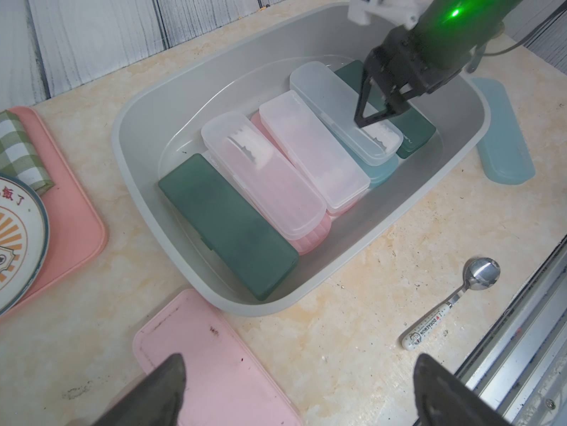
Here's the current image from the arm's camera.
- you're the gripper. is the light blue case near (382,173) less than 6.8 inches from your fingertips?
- No
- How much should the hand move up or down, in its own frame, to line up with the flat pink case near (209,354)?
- Down 5.9 inches
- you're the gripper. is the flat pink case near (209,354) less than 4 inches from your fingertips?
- No
